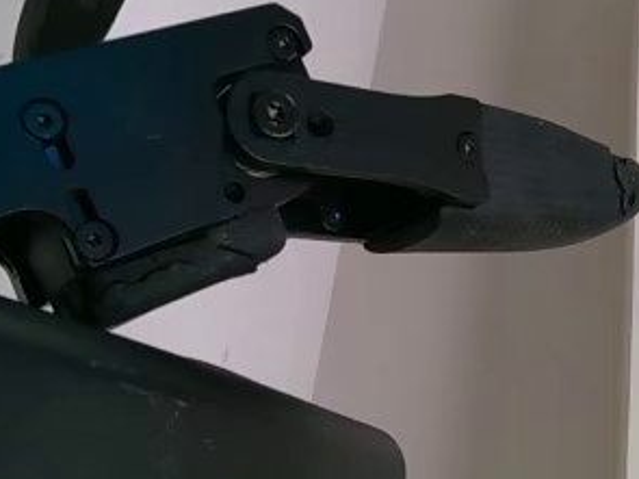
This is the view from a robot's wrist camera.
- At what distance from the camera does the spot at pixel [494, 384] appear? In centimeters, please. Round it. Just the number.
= 66
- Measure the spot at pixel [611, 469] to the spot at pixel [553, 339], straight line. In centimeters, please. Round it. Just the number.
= 10
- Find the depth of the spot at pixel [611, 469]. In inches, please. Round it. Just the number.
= 25
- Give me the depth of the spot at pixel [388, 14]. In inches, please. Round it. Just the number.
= 31
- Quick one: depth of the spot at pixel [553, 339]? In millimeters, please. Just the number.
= 661
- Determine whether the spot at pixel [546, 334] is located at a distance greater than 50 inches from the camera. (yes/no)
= no
